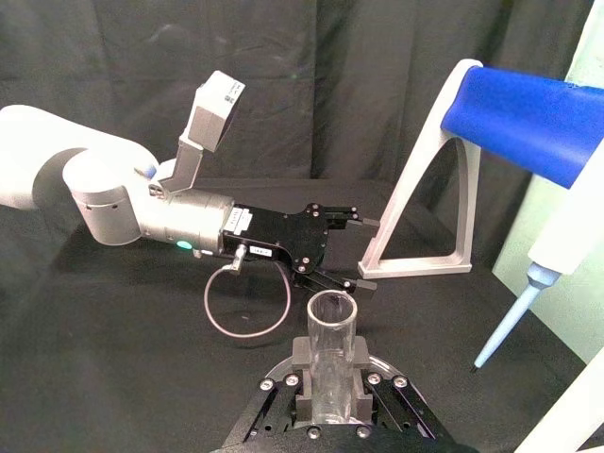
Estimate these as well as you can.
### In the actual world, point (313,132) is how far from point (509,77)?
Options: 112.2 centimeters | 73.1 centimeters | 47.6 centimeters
47.6 centimeters

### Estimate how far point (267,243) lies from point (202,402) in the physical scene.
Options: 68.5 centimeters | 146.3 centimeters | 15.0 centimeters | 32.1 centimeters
15.0 centimeters

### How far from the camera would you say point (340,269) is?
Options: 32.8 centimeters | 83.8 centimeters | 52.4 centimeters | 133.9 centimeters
52.4 centimeters

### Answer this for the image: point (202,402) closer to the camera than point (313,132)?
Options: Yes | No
Yes

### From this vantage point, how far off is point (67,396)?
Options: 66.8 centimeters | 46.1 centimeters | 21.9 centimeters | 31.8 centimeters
31.8 centimeters

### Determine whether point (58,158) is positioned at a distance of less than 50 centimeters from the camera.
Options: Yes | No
Yes

